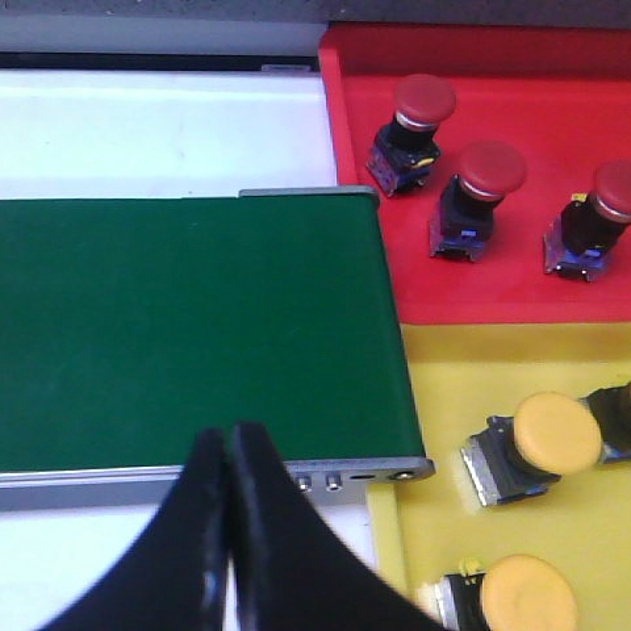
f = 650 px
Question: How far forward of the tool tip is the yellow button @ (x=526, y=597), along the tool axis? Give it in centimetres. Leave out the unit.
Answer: 10.4

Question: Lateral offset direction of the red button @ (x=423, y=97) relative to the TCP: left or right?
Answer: right

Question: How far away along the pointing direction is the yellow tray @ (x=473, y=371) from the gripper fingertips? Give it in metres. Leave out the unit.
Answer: 0.251

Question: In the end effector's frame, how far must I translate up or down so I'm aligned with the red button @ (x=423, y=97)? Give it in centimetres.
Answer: 4.7 up

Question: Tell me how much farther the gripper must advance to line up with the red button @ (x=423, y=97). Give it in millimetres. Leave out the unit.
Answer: 312

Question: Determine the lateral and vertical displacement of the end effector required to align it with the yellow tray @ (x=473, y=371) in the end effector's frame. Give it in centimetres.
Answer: 14.3 to the right, then 10.4 down

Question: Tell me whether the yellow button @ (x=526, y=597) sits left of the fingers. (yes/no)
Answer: No.

